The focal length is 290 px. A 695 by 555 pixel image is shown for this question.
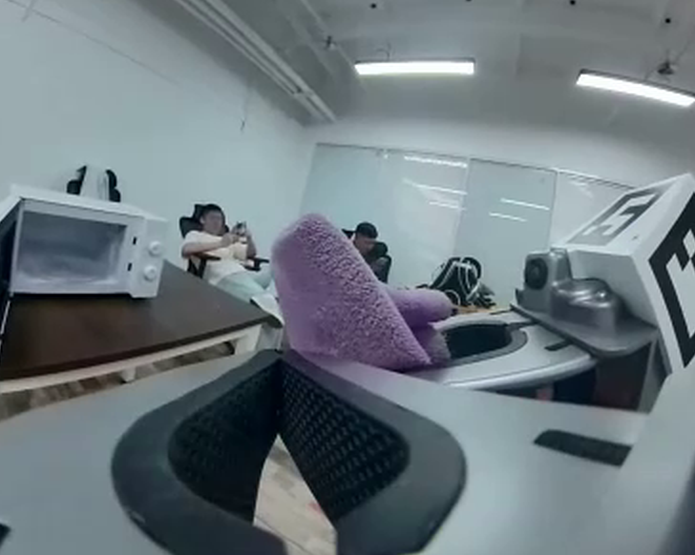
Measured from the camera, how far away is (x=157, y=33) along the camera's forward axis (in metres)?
1.586

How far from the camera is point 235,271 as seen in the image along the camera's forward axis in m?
1.902

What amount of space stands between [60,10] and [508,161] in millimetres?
4757

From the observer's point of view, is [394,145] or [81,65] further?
[394,145]

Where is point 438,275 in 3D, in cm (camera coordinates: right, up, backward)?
(80.7, 0.4, -264.6)

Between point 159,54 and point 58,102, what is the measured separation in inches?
41.55

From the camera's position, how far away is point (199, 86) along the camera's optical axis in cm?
220.7

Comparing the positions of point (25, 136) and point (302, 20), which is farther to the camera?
point (302, 20)

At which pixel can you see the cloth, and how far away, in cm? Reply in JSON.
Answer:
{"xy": [342, 300], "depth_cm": 12.0}

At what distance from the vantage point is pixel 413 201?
3681 millimetres

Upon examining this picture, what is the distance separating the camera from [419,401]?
0.254 feet

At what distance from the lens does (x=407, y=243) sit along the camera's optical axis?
12.277 ft

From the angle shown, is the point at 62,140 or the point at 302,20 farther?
the point at 302,20

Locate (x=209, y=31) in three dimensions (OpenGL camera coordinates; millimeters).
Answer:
(-1331, 2538, -2045)

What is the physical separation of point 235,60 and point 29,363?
3.490 metres

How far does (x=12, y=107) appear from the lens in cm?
85.4

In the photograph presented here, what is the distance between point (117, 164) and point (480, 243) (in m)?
3.921

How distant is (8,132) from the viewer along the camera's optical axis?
89.9 centimetres

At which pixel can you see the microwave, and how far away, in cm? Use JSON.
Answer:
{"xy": [75, 250], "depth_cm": 69.4}
